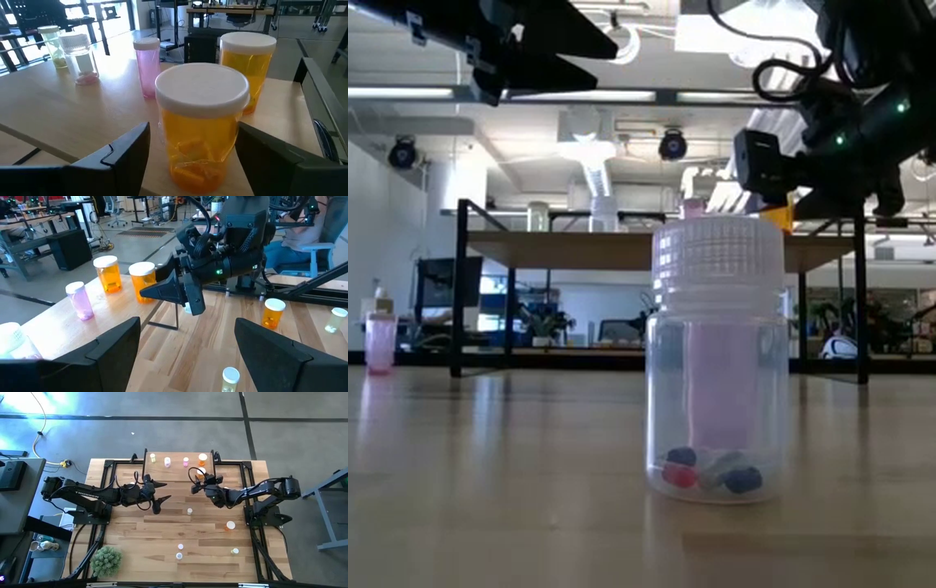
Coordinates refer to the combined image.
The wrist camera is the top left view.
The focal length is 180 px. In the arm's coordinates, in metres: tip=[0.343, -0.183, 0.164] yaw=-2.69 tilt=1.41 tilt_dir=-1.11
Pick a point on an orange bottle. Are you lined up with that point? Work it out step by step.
Orange bottle: at (201, 122)
Where the gripper would land if lowered vertically: (194, 128)
Error right in the picture ≈ 0.001 m
Error up in the picture ≈ -0.025 m (measured parallel to the ground, though from here the point appears above the landing spot)
Picture right, in the arm's axes = (cos(yaw), sin(yaw)) = (cos(-2.69), sin(-2.69)) = (-0.900, -0.436)
Picture up, in the arm's axes = (-sin(yaw), cos(yaw)) = (0.436, -0.900)
Move = error right × picture right + error up × picture up = 0.001 × (-0.900, -0.436) + (-0.025) × (0.436, -0.900) = (-0.012, 0.022) m
Target = tip + move = (0.343, -0.183) + (-0.012, 0.022) = (0.331, -0.161) m
Distance to move = √((-0.012)² + 0.022²) = 0.025 m
Lined up (within 0.02 m)? 0.025 ≥ 0.02, so no
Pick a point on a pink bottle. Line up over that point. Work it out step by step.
Pink bottle: at (147, 66)
Where the gripper would land if lowered vertically: (194, 128)
Error right in the picture ≈ -0.040 m
Error up in the picture ≈ 0.085 m
Picture right, in the arm's axes = (cos(yaw), sin(yaw)) = (cos(-2.69), sin(-2.69)) = (-0.900, -0.436)
Picture up, in the arm's axes = (-sin(yaw), cos(yaw)) = (0.436, -0.900)
Move = error right × picture right + error up × picture up = -0.040 × (-0.900, -0.436) + 0.085 × (0.436, -0.900) = (0.073, -0.059) m
Target = tip + move = (0.343, -0.183) + (0.073, -0.059) = (0.416, -0.242) m
Distance to move = √(0.073² + (-0.059)²) = 0.094 m
Already lined up (within 0.02 m)? 0.094 ≥ 0.02, so no
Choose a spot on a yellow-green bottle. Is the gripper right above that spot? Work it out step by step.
Yellow-green bottle: at (50, 46)
Where the gripper would land if lowered vertically: (194, 128)
Error right in the picture ≈ -0.205 m
Error up in the picture ≈ 0.185 m
Picture right, in the arm's axes = (cos(yaw), sin(yaw)) = (cos(-2.69), sin(-2.69)) = (-0.900, -0.436)
Picture up, in the arm's axes = (-sin(yaw), cos(yaw)) = (0.436, -0.900)
Move = error right × picture right + error up × picture up = -0.205 × (-0.900, -0.436) + 0.185 × (0.436, -0.900) = (0.265, -0.077) m
Target = tip + move = (0.343, -0.183) + (0.265, -0.077) = (0.608, -0.260) m
Distance to move = √(0.265² + (-0.077)²) = 0.276 m
Lined up (within 0.02 m)? 0.276 ≥ 0.02, so no
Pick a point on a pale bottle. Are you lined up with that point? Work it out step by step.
Pale bottle: at (80, 58)
Where the gripper would land if lowered vertically: (194, 128)
Error right in the picture ≈ -0.130 m
Error up in the picture ≈ 0.128 m
Picture right, in the arm's axes = (cos(yaw), sin(yaw)) = (cos(-2.69), sin(-2.69)) = (-0.900, -0.436)
Picture up, in the arm's axes = (-sin(yaw), cos(yaw)) = (0.436, -0.900)
Move = error right × picture right + error up × picture up = -0.130 × (-0.900, -0.436) + 0.128 × (0.436, -0.900) = (0.173, -0.059) m
Target = tip + move = (0.343, -0.183) + (0.173, -0.059) = (0.516, -0.242) m
Distance to move = √(0.173² + (-0.059)²) = 0.183 m
Lined up (within 0.02 m)? 0.183 ≥ 0.02, so no
